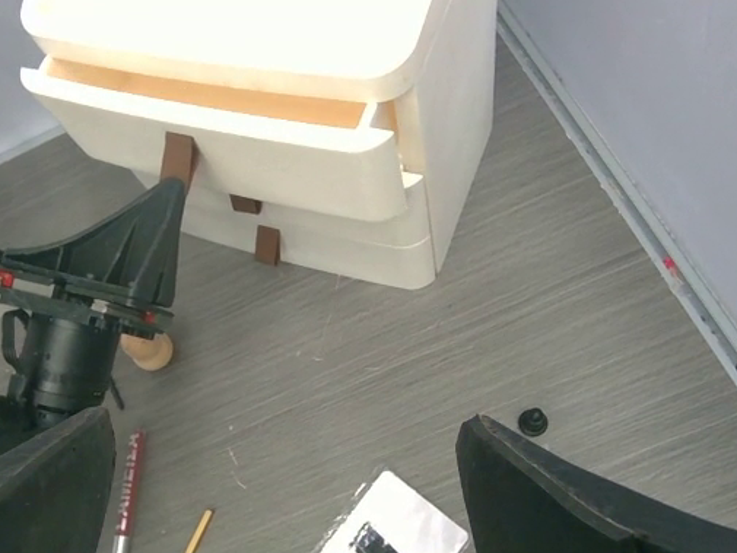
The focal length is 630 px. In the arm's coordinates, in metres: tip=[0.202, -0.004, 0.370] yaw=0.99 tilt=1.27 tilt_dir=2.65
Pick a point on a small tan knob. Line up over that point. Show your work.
Small tan knob: pixel (155, 358)
Where the gripper would land: (416, 549)
Gap right in the picture: about -0.216 m
Gap up in the picture: about 0.167 m
Picture right, in the arm's axes = (cos(yaw), sin(yaw)) = (cos(0.99), sin(0.99)) = (0.549, 0.836)
Picture up, in the arm's axes = (-sin(yaw), cos(yaw)) = (-0.836, 0.549)
Move = gap right * picture right + gap up * picture up = -0.216 * (0.549, 0.836) + 0.167 * (-0.836, 0.549) = (-0.258, -0.089) m
New position = tip + move = (0.202, -0.004) + (-0.258, -0.089) = (-0.056, -0.093) m
Distance to move = sqrt((-0.258)^2 + (-0.089)^2) = 0.273 m
Already lined up (within 0.02 m)? 0.273 >= 0.02, so no
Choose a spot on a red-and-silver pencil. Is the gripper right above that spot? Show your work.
Red-and-silver pencil: pixel (137, 438)
Where the gripper would land: (416, 549)
Gap right in the picture: about -0.234 m
Gap up in the picture: about 0.098 m
Picture right, in the arm's axes = (cos(yaw), sin(yaw)) = (cos(0.99), sin(0.99)) = (0.549, 0.836)
Picture up, in the arm's axes = (-sin(yaw), cos(yaw)) = (-0.836, 0.549)
Move = gap right * picture right + gap up * picture up = -0.234 * (0.549, 0.836) + 0.098 * (-0.836, 0.549) = (-0.210, -0.142) m
New position = tip + move = (0.202, -0.004) + (-0.210, -0.142) = (-0.008, -0.146) m
Distance to move = sqrt((-0.210)^2 + (-0.142)^2) = 0.254 m
Lined up (within 0.02 m)? 0.254 >= 0.02, so no
